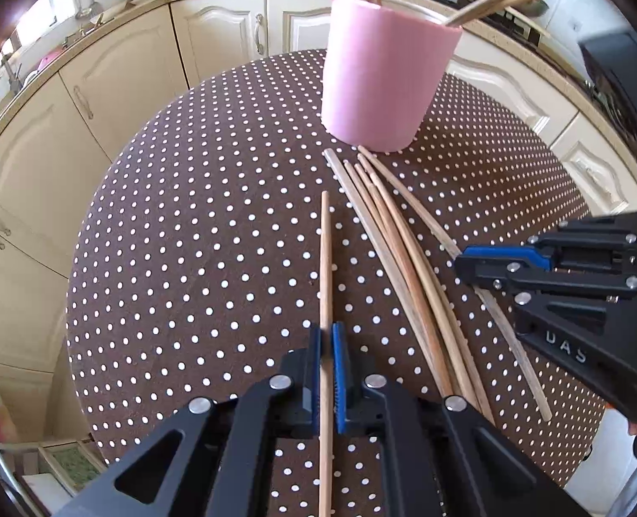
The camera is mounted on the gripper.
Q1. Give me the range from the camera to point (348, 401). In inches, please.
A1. about 3 inches

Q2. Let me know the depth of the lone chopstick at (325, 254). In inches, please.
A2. about 5 inches

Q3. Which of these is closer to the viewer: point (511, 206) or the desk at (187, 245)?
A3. the desk at (187, 245)

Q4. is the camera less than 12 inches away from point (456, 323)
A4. yes

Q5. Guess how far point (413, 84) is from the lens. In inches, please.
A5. about 5 inches

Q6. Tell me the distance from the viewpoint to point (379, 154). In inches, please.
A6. about 7 inches

